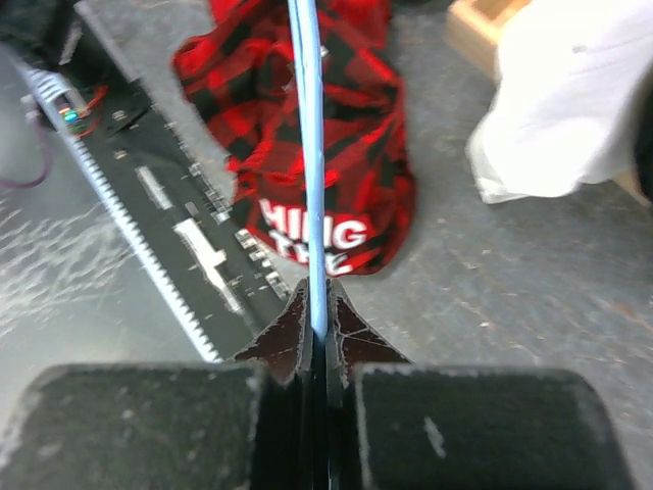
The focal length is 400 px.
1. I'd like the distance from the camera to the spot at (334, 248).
That's 0.389 metres.
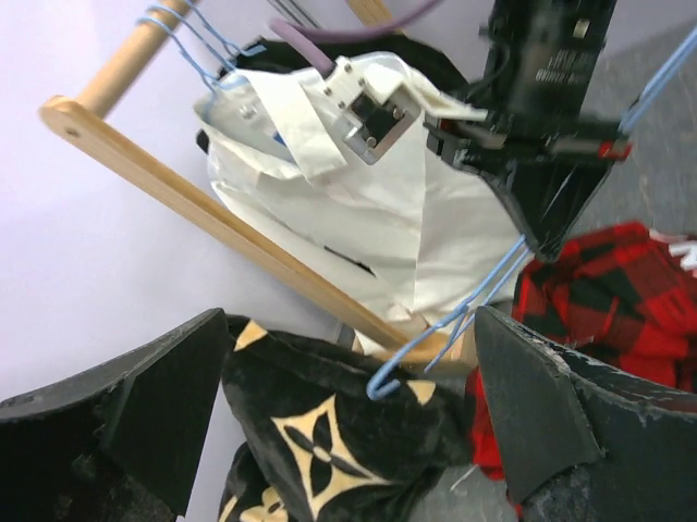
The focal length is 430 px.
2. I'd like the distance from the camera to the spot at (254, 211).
That's 0.673 metres.
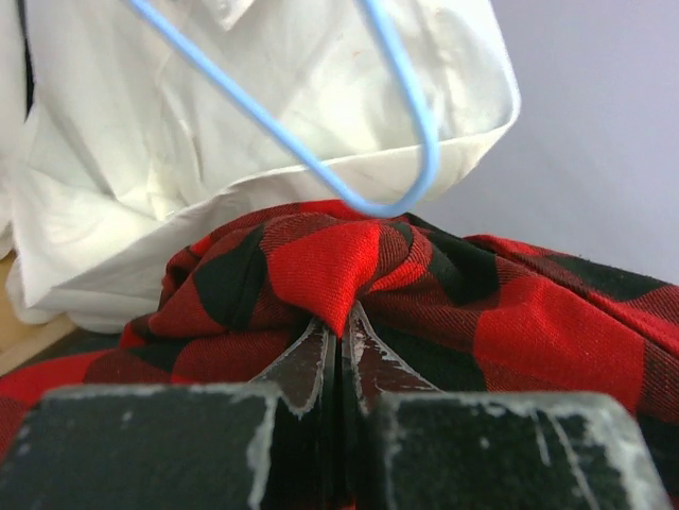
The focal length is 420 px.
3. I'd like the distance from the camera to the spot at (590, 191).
That's 0.553 metres.
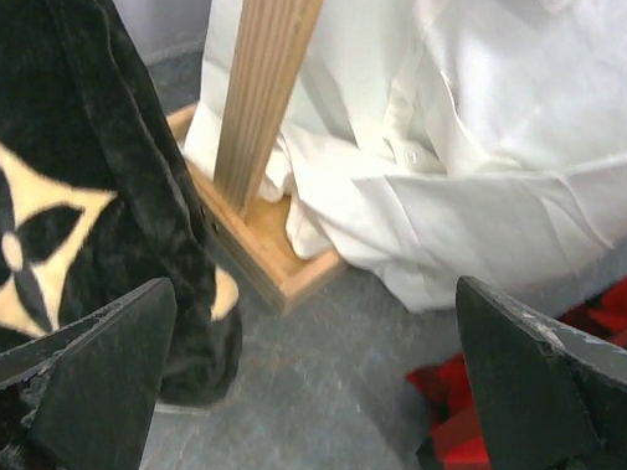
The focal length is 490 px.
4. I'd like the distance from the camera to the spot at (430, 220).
That's 0.405 metres.
